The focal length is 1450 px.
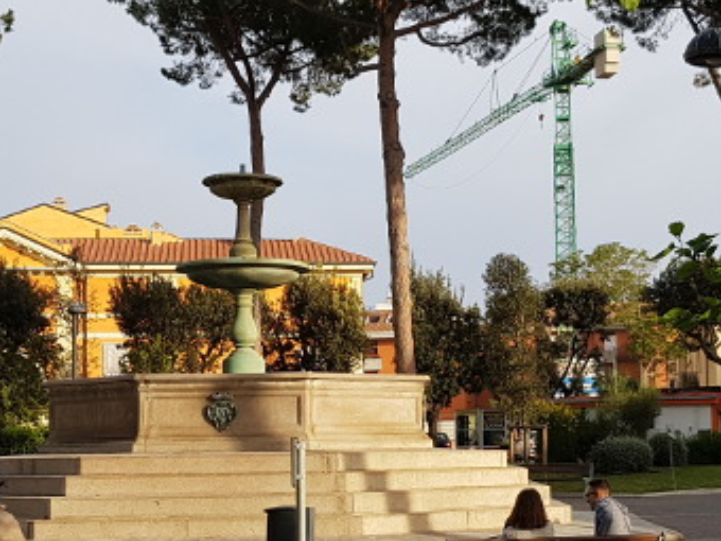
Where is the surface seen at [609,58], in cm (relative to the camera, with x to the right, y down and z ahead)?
(1347, -1148, 7967)

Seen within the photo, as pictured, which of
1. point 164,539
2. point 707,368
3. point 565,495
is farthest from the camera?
point 707,368

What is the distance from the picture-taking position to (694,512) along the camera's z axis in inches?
900

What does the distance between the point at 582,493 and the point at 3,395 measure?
47.6ft

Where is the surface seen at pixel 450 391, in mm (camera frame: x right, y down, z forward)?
(2993, 4036, 48494)

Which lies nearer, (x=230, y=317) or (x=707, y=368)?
(x=230, y=317)

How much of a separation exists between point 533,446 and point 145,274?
20.5 m

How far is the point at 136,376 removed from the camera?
17168 mm

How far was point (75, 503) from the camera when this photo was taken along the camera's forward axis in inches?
598

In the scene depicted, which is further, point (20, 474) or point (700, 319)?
point (20, 474)

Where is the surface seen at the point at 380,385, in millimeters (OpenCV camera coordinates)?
(249, 1435, 18161)

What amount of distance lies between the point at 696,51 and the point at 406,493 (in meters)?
7.51

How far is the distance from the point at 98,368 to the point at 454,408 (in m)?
17.1

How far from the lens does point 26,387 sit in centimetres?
3622

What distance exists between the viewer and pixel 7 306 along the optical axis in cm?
4656

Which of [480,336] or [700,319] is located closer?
[700,319]

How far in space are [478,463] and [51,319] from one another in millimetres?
36731

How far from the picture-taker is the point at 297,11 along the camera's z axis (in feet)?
107

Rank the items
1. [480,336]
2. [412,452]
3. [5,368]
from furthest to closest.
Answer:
[480,336] → [5,368] → [412,452]

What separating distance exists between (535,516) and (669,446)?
2857cm

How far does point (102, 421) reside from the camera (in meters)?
17.9

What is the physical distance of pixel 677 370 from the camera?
2993 inches

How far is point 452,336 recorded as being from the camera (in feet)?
157
